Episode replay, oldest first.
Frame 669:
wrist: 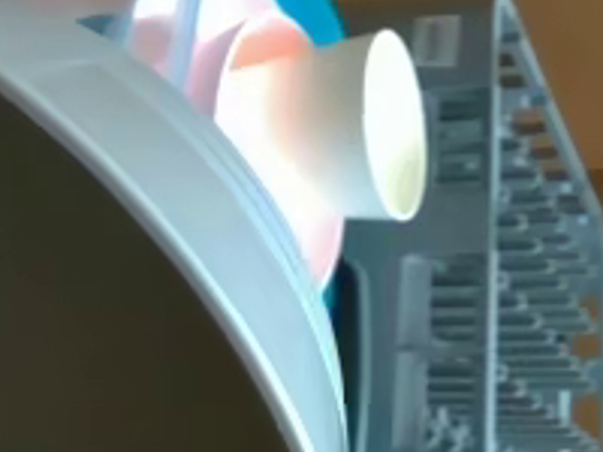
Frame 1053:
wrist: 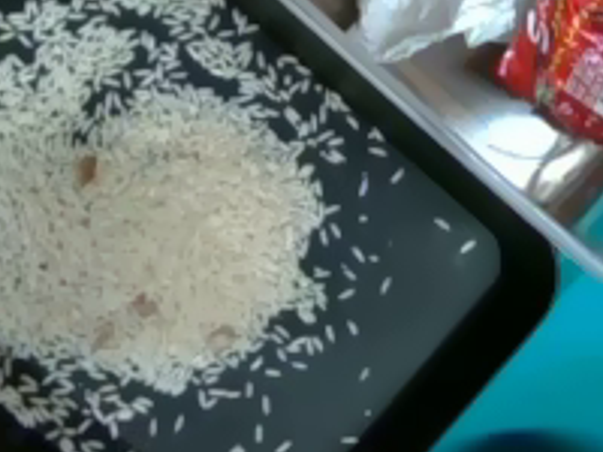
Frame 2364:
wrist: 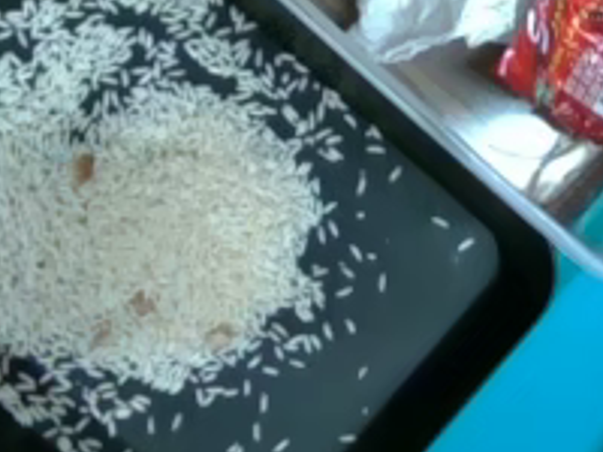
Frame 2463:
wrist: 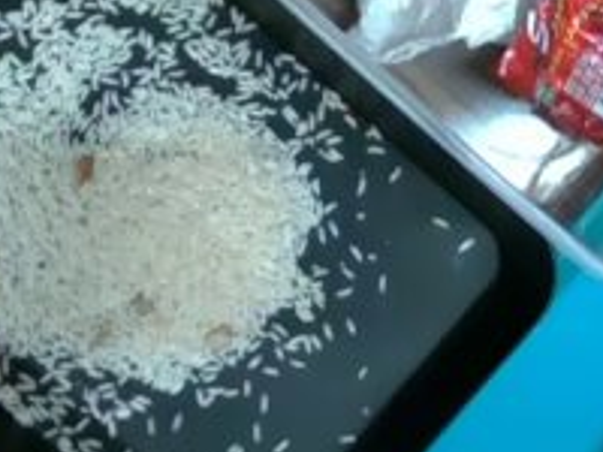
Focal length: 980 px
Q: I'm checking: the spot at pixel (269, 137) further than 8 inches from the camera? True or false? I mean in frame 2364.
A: true
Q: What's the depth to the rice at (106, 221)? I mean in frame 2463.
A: about 14.2 inches
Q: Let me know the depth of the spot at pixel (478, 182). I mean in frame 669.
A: about 20.6 inches
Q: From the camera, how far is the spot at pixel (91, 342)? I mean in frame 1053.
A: about 14.4 inches
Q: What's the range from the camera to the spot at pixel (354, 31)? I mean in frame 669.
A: about 23.1 inches
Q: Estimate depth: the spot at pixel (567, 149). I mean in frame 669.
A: about 30.7 inches
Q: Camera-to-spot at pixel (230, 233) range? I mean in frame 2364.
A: about 14.2 inches
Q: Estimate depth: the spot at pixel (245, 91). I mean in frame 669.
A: about 14.9 inches
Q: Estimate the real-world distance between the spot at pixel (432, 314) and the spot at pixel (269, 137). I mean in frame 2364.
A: about 3.5 inches
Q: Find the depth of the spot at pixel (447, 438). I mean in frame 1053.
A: about 14.7 inches
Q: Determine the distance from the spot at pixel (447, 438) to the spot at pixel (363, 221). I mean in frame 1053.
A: about 3.5 inches
